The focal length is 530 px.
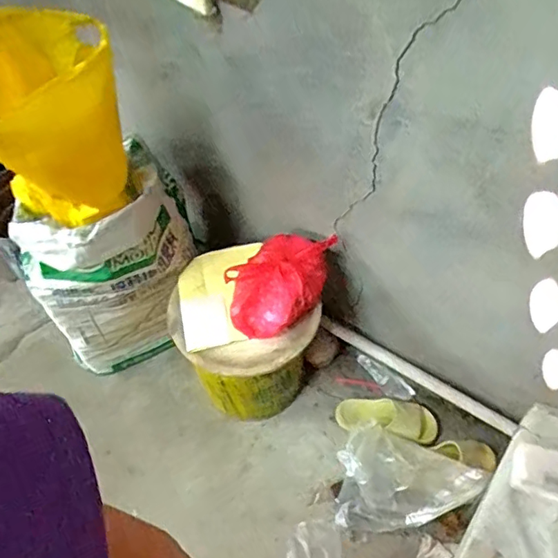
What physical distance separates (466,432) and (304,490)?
39.0cm

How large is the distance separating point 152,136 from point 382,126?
589mm

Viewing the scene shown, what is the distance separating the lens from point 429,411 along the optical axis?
4.109 feet

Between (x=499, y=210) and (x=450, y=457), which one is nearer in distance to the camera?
(x=499, y=210)

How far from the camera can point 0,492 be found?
0.203 m

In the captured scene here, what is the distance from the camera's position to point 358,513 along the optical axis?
3.780 feet

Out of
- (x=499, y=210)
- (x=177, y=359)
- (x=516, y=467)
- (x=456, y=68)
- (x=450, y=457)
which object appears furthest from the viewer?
(x=177, y=359)

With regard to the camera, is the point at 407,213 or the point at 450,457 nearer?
the point at 407,213

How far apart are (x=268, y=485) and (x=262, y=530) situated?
97 mm

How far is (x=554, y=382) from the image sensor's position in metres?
1.049

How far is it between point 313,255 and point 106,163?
1.381ft

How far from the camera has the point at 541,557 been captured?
0.632 m

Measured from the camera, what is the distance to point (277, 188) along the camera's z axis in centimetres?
115.5

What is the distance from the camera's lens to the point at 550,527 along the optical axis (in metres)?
0.648

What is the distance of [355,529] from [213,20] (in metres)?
1.041

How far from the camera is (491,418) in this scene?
3.988ft

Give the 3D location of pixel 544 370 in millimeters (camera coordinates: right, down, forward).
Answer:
(515, 178, 1037)

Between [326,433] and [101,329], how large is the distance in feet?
1.910

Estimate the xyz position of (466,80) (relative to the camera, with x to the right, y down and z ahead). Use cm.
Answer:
(26.2, -27.7, 74.6)

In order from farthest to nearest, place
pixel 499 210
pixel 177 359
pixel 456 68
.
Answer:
pixel 177 359 > pixel 499 210 > pixel 456 68

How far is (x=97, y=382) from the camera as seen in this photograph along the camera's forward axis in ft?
4.558

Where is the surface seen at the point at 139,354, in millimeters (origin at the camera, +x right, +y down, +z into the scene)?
(-360, 196, 1381)

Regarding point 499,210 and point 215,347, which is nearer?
point 499,210
